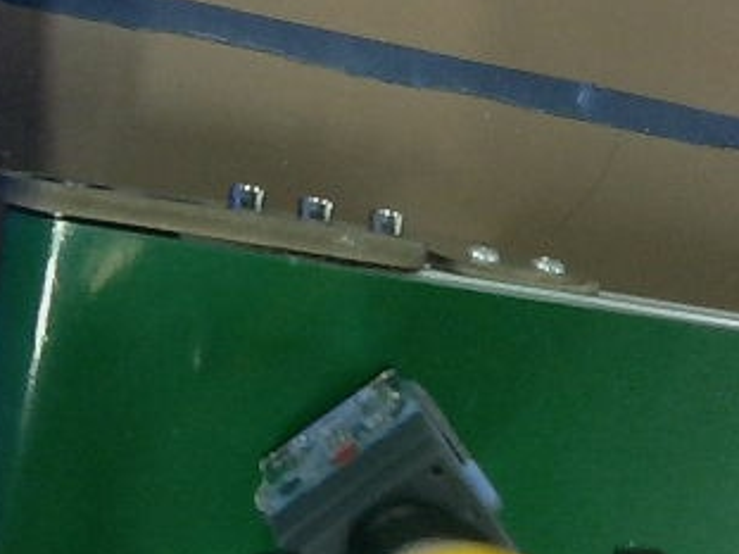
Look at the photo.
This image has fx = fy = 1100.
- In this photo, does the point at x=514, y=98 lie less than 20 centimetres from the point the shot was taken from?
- no
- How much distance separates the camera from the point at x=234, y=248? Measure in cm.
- 20.9 centimetres
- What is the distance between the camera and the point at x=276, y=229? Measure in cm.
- 22.1 centimetres
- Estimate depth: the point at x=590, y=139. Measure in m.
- 0.291 metres
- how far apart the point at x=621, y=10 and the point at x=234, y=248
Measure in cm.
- 13.6 centimetres
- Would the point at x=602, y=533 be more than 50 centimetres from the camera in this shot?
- no
